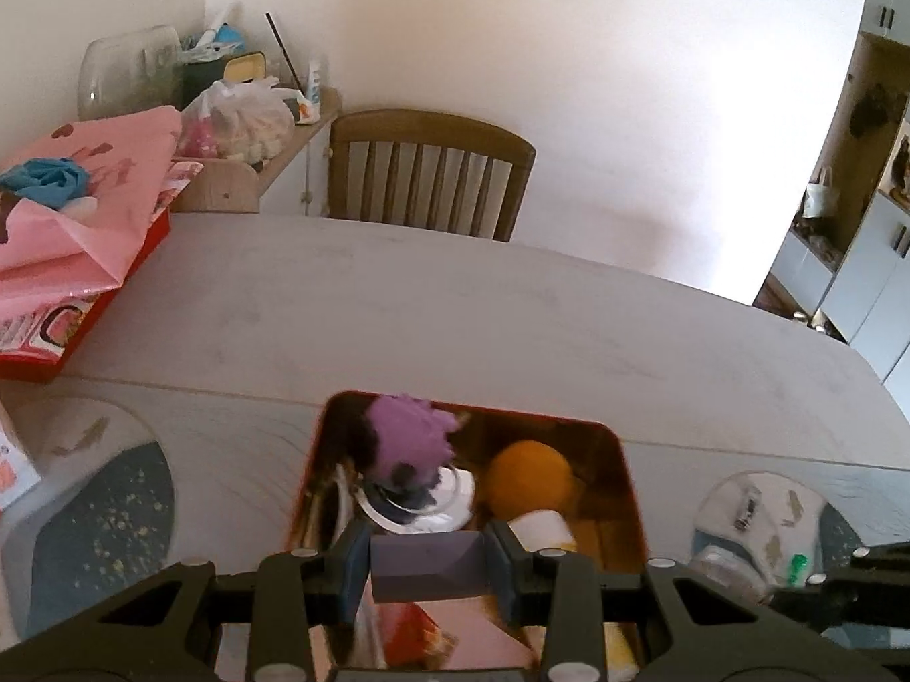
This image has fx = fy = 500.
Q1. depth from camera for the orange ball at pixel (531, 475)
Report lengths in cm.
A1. Around 27.3 cm.

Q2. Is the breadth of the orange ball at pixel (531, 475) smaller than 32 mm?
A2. no

